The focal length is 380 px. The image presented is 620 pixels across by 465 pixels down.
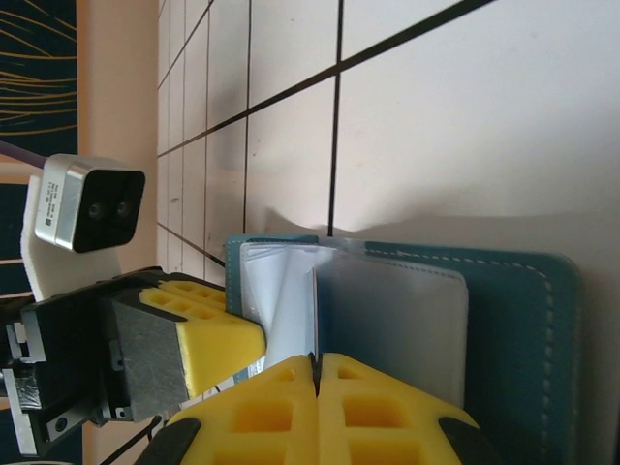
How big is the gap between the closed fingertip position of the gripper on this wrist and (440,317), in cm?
3.3

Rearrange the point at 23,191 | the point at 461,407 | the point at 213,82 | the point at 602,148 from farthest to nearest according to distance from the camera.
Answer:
the point at 23,191
the point at 213,82
the point at 461,407
the point at 602,148

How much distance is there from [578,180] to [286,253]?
10.5 centimetres

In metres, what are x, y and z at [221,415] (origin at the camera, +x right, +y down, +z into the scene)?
(-0.015, 0.030, 0.065)

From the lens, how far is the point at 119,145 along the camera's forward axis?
616 mm

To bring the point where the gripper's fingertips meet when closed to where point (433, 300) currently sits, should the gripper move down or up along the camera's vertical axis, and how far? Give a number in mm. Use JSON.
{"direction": "up", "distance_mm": 18}

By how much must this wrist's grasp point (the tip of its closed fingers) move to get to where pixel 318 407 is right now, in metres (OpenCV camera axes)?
(-0.001, -0.005, -0.027)

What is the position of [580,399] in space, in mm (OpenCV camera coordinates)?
(51, 31, 71)

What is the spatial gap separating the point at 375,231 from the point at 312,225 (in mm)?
42

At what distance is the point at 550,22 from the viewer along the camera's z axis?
75mm

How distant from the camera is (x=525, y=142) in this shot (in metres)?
0.080

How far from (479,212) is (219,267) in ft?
0.739

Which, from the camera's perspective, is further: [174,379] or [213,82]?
[213,82]

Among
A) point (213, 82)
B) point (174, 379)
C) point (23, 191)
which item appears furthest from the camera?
point (23, 191)

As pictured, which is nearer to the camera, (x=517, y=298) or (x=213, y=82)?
(x=517, y=298)

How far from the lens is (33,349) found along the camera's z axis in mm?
159

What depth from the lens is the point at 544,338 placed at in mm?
73

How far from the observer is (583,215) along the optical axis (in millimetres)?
70

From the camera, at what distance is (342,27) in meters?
0.139

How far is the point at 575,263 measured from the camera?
0.071 m

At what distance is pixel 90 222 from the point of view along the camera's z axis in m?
0.180

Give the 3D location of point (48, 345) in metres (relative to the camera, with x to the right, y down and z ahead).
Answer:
(-0.110, 0.046, 0.160)

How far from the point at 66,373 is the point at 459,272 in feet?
0.563

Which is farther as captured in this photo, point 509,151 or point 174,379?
point 174,379

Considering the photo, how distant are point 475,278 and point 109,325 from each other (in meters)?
0.162

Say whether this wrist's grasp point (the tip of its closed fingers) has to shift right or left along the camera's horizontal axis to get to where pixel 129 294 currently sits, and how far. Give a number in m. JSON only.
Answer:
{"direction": "left", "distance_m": 0.087}

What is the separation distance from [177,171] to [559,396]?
42.5 cm
